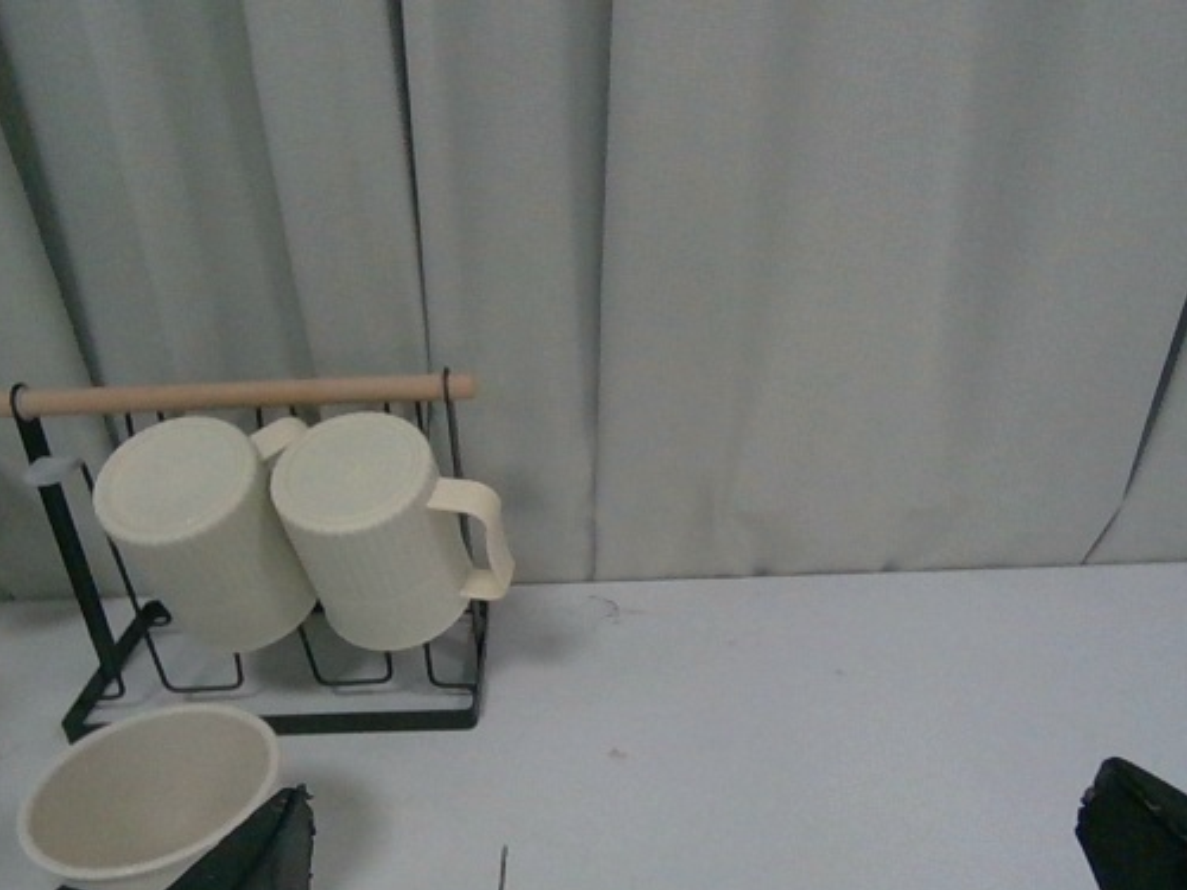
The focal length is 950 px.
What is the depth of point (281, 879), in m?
0.090
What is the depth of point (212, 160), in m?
0.465
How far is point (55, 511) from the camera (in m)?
0.490
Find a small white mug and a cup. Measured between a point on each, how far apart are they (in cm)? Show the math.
Small white mug: at (183, 499), depth ≈ 41.3 cm
Cup: at (369, 509), depth ≈ 41.1 cm
Gap in the image plane ≈ 8.2 cm
Depth gap = 41.3 - 41.1 = 0.2 cm
Distance = √(gap in the image plane² + depth gap²) = √(8.2² + 0.2²) = 8.2 cm
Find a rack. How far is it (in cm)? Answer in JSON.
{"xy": [447, 706], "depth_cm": 52.2}
